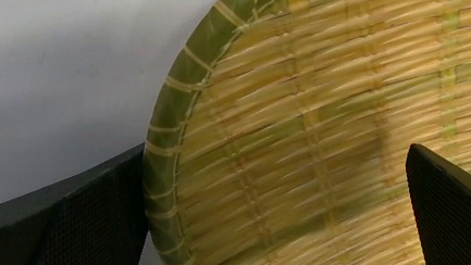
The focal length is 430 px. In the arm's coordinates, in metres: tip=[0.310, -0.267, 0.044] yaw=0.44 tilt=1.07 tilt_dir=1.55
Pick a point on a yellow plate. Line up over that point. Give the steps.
Yellow plate: at (388, 98)
Spot straight below the gripper: (282, 150)
Gap right in the picture ~ 0.022 m
Gap up in the picture ~ 0.018 m
Picture right, in the arm's axes = (cos(yaw), sin(yaw)) = (cos(0.44), sin(0.44)) = (0.905, 0.426)
Picture up, in the arm's axes = (-sin(yaw), cos(yaw)) = (-0.426, 0.905)
Move = gap right * picture right + gap up * picture up = 0.022 * (0.905, 0.426) + 0.018 * (-0.426, 0.905) = (0.012, 0.026) m
Target = tip + move = (0.310, -0.267) + (0.012, 0.026) = (0.322, -0.241) m
Distance to move = sqrt(0.012**2 + 0.026**2) = 0.029 m
Lined up to begin with (within 0.02 m)? 0.029 >= 0.02, so no
